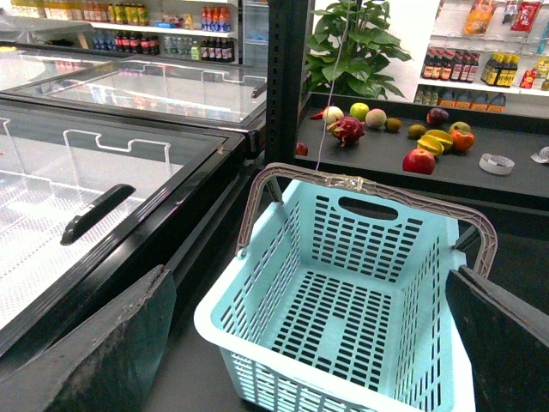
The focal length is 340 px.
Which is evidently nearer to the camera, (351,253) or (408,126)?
(351,253)

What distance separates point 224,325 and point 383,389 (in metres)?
0.278

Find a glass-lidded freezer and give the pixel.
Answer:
(171, 145)

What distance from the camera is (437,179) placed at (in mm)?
964

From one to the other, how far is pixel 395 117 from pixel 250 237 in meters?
1.359

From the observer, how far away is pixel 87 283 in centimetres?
45.3

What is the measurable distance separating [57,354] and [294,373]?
0.295 m

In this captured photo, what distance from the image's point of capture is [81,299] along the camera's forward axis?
0.430 metres

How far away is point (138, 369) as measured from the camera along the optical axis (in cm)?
8.1

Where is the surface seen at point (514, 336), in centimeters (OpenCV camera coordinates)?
(5.3, 2.8, 7.5)

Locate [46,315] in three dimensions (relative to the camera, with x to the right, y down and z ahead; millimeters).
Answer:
(-270, 124, 402)

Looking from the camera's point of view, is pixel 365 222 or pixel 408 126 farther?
pixel 408 126

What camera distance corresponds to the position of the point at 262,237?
49.7cm

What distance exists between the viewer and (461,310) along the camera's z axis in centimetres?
9.3

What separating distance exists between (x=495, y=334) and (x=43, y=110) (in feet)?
4.048

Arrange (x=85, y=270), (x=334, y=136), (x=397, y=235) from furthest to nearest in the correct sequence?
(x=334, y=136), (x=397, y=235), (x=85, y=270)

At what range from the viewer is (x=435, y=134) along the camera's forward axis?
128.7 centimetres

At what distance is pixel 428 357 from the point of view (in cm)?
42.3
